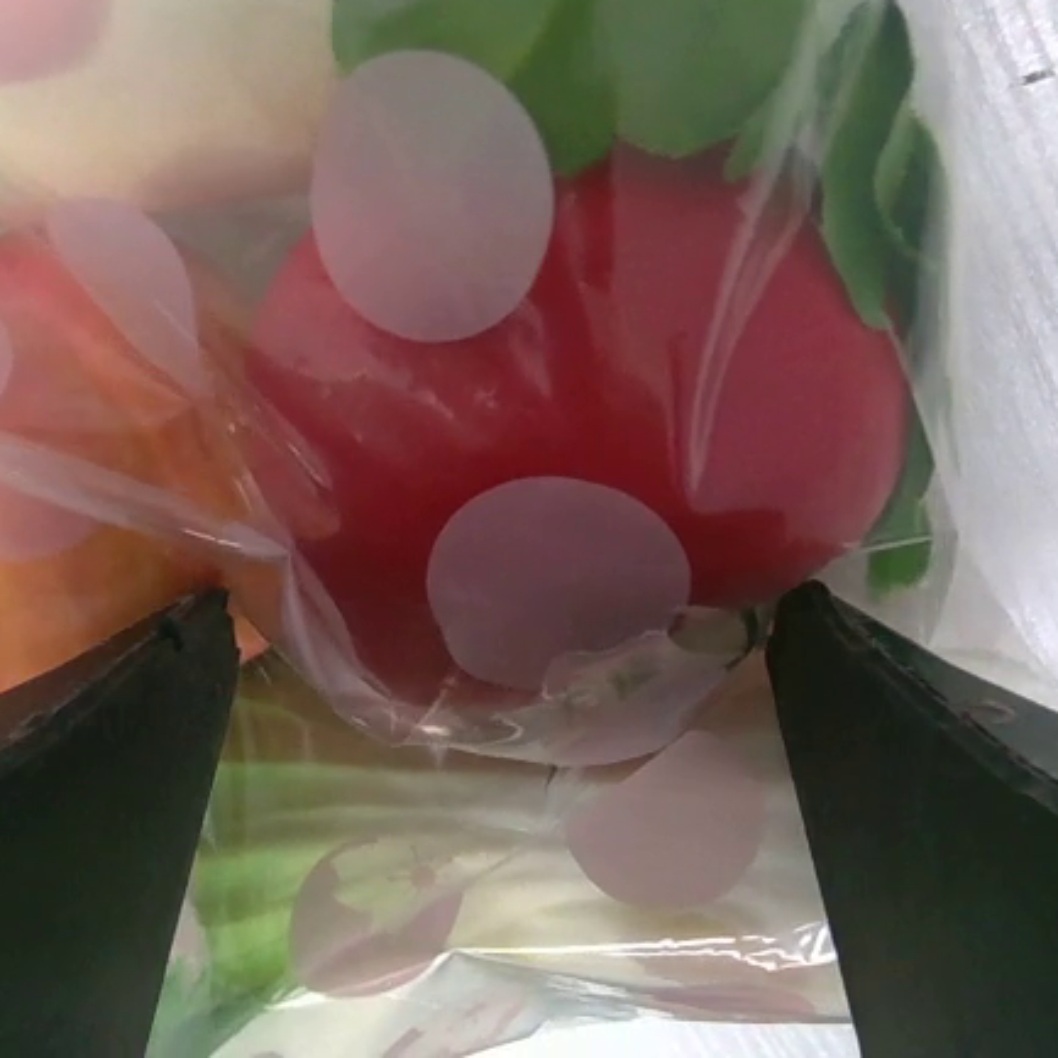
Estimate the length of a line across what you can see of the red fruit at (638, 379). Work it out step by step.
Real size ≈ 7.3 cm
Opposite edges: (286, 522), (844, 296)
Size in the image = √((844 − 286)² + (522 − 296)²) = 602 px
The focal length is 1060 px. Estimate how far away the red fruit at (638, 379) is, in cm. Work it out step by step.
Depth = focal length × real size / size in the image = 1060 × 7.3 / 602 = 12.9 cm
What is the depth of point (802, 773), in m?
0.132
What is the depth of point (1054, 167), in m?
0.147
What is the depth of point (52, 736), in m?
0.090
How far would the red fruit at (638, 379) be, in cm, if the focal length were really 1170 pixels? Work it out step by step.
Depth = focal length × real size / size in the image = 1170 × 7.3 / 602 = 14.2 cm
